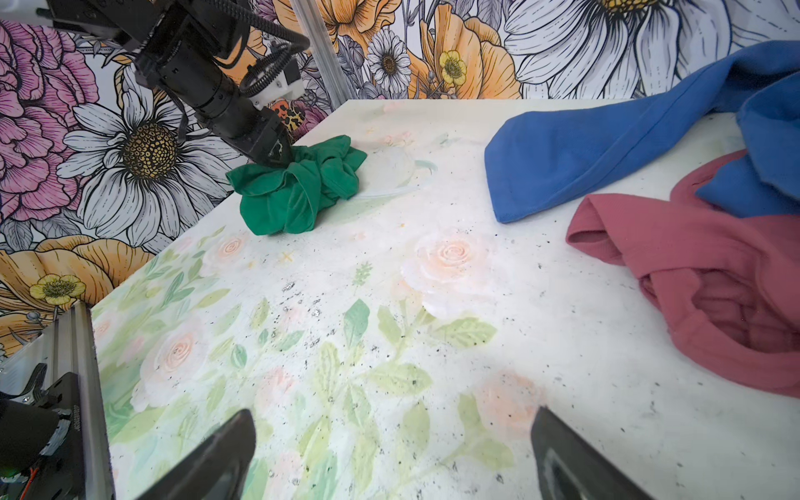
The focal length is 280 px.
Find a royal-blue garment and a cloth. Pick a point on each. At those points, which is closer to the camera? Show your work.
Royal-blue garment: at (554, 155), depth ≈ 33.2 cm
Cloth: at (715, 266), depth ≈ 17.9 cm
Compare the depths: 17.9 < 33.2
Closer to the camera: cloth
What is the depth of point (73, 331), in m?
0.482
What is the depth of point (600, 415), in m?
0.190
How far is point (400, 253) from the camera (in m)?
0.341
